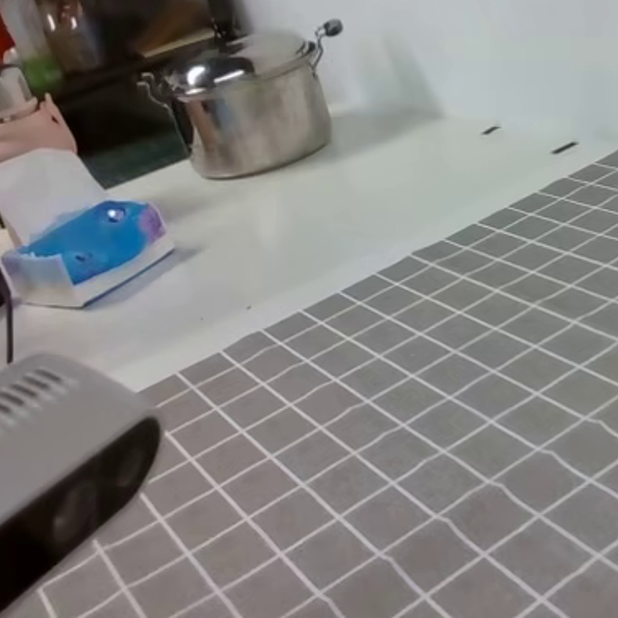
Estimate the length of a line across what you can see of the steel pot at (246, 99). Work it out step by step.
Real size ≈ 17.5 cm
Edges: (237, 41), (271, 168)
Size in the image = √((271 − 237)² + (168 − 41)²) = 131 px
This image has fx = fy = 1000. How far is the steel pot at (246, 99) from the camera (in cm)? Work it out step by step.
Depth = focal length × real size ÷ size in the image = 1000 × 17.5 ÷ 131 = 133.6 cm
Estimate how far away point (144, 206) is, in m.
1.07
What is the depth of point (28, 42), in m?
1.75
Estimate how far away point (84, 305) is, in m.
0.98
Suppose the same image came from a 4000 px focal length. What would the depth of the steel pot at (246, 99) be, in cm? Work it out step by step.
Depth = focal length × real size ÷ size in the image = 4000 × 17.5 ÷ 131 = 534.4 cm
